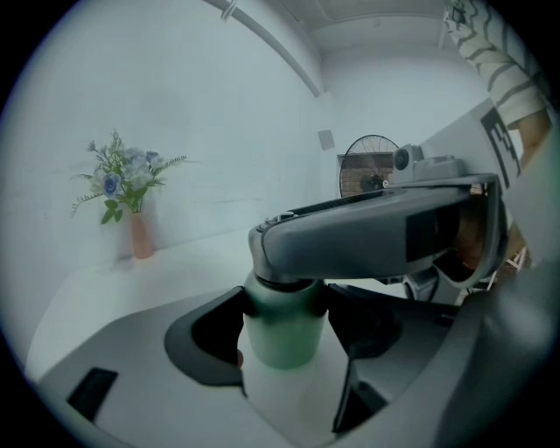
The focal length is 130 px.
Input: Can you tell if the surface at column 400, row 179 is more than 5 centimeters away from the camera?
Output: Yep
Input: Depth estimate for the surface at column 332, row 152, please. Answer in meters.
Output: 1.315 meters
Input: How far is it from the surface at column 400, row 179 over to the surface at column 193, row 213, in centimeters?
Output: 53.9 centimeters
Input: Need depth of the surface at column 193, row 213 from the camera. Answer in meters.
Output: 0.428 meters
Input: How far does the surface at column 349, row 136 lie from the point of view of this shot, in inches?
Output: 46.6 inches
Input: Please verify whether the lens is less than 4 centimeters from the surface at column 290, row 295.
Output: Nope
